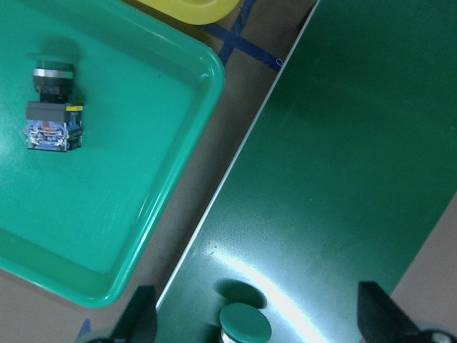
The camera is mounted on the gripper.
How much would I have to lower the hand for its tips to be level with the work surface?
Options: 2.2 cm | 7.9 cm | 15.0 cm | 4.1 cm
15.0 cm
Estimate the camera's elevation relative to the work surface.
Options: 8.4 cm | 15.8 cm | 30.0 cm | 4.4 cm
30.0 cm
